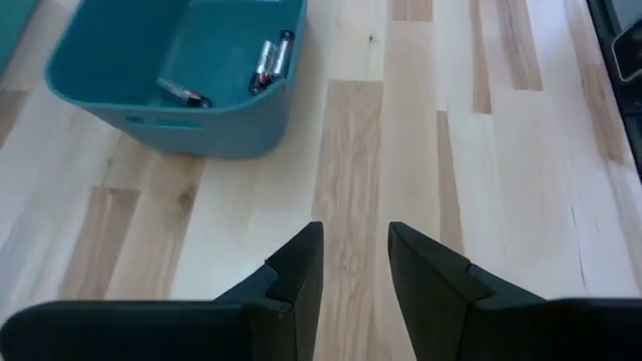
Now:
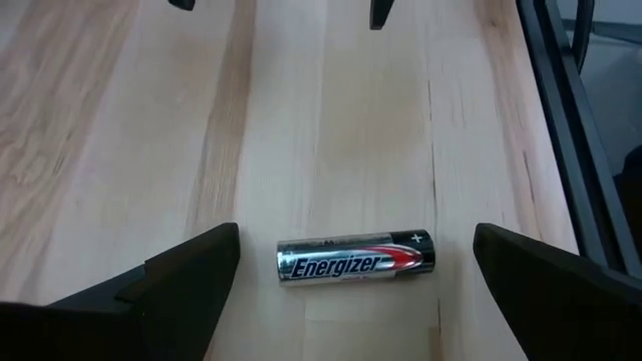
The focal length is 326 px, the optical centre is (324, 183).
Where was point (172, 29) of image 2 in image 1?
[406, 171]
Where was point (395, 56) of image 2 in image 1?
[547, 186]
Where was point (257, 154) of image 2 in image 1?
[473, 255]
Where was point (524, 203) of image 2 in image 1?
out of view
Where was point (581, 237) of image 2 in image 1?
out of view
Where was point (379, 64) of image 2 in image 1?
[537, 192]
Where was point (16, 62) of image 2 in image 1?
[327, 196]
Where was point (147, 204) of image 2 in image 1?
hidden
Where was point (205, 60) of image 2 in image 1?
[430, 192]
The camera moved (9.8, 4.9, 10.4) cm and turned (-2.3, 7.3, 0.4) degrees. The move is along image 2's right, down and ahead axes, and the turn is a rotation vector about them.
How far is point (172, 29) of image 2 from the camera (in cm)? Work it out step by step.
In image 1: (406, 171)
Lens distortion: small
With the camera's turn undone = (406, 171) rotated by (2.3, -7.3, -0.4) degrees = (363, 158)
Parallax in x = 363 - 172 = 191 px
Pixels from centre = 363 - 324 = 39 px
Depth = (focal length * move right - pixels from centre * move ahead) / parallax = (326 * 9.8 - 39 * 10.4) / 191 = (3194.8 - 405.6) / 191 = 2789.2 / 191 = 14.6 cm
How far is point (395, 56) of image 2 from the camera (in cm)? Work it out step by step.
In image 1: (547, 186)
Lens distortion: small
With the camera's turn undone = (547, 186) rotated by (2.3, -7.3, -0.4) degrees = (491, 172)
Parallax in y = 172 - 56 = 116 px
Pixels from centre = 172 - 183 = -11 px
Depth = (focal length * move down - pixels from centre * move ahead) / parallax = (326 * 4.9 - (-11) * 10.4) / 116 = (1597.4 - (-114.4)) / 116 = 1711.8 / 116 = 14.8 cm
